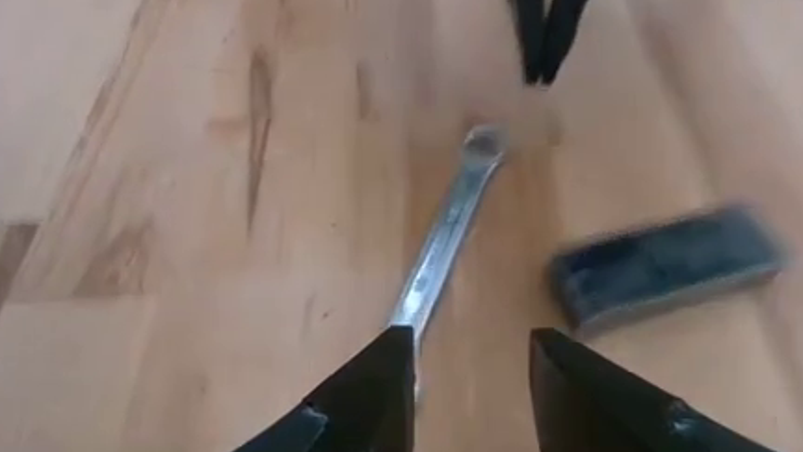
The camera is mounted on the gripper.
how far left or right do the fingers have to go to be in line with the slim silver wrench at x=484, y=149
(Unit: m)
right 0.011 m
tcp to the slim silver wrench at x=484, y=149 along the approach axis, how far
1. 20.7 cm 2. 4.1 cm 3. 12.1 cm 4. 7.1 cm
3. 12.1 cm
